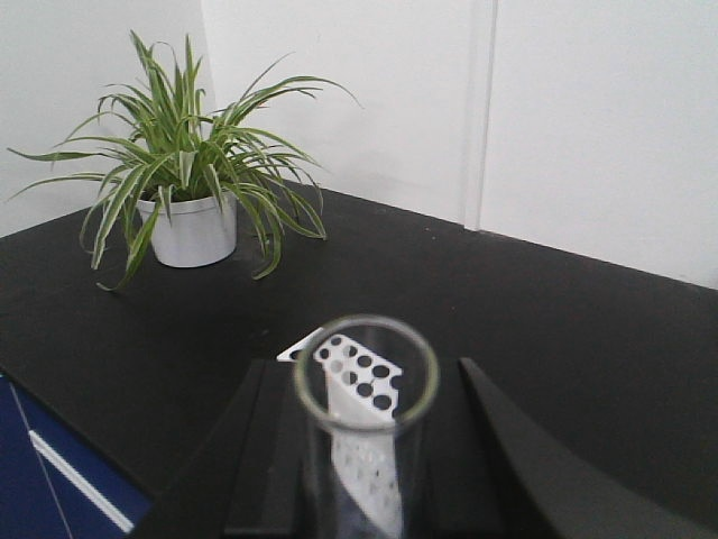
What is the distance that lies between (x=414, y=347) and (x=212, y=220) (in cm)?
86.8

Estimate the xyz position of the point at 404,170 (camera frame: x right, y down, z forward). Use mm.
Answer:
(92, -166, 1132)

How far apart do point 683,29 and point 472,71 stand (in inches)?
12.54

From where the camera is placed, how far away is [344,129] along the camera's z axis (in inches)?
46.70

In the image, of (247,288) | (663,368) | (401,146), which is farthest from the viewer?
(401,146)

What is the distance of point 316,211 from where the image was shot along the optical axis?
1172 millimetres

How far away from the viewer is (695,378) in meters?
0.684

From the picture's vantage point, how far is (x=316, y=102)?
3.955ft

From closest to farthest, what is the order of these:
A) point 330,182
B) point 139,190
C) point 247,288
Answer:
1. point 139,190
2. point 247,288
3. point 330,182

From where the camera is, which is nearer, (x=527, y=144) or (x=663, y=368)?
(x=663, y=368)

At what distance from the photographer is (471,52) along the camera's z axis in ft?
3.118

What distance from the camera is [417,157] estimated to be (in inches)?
43.33

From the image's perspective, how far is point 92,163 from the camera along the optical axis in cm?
119.0

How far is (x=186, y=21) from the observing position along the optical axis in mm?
1281

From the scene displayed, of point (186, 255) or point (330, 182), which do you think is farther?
point (330, 182)

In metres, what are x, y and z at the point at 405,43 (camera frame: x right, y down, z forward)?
(0.085, -0.383, 1.022)

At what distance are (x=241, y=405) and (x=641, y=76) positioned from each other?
0.877 metres

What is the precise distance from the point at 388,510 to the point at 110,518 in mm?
890

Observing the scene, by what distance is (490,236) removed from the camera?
1.043 metres

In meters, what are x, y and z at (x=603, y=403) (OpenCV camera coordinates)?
(0.283, 0.177, 0.649)

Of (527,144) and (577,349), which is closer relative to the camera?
(577,349)

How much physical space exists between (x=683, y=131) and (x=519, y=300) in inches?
13.21

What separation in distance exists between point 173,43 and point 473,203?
2.550 ft
